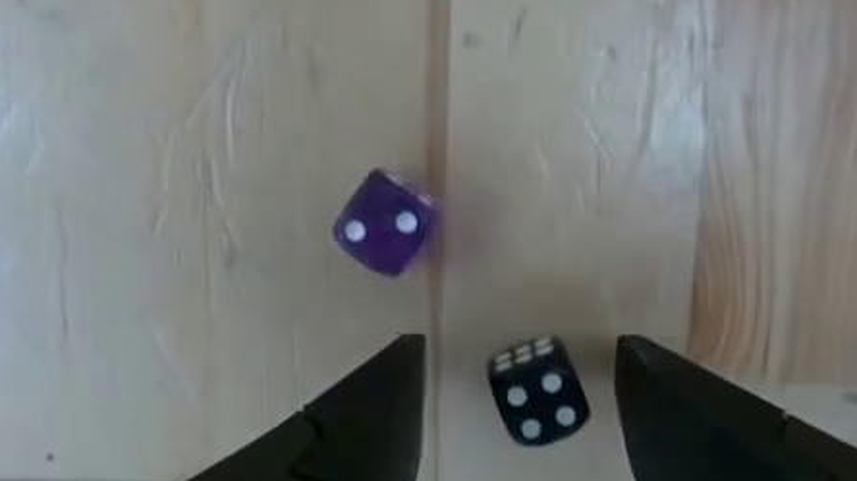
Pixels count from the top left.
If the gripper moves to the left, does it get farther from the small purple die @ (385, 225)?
no
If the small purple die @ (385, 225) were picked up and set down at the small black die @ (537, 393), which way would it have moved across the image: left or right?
right
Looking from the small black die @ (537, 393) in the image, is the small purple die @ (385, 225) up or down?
up
